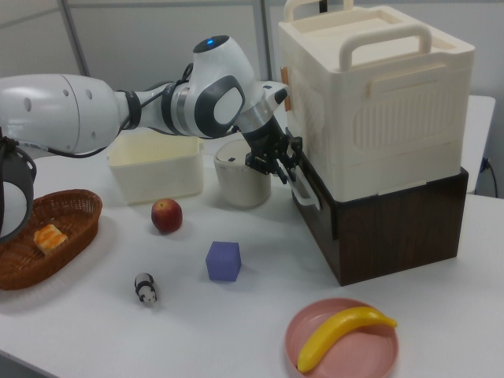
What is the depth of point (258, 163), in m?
1.02
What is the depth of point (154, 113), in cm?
85.1
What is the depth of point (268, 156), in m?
0.99
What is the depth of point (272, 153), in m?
0.99
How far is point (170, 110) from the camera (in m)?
0.83
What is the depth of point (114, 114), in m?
0.66
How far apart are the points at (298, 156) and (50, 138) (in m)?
0.52
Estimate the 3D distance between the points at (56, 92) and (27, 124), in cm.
5.5
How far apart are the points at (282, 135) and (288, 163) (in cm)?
7.2
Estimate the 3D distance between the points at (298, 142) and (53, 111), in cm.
50.8
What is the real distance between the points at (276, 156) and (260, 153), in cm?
3.5
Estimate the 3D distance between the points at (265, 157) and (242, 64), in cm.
22.0
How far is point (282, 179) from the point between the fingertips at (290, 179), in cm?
2.4
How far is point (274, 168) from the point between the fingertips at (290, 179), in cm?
5.7
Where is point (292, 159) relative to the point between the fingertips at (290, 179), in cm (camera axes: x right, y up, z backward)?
0.2, 4.2, 4.3
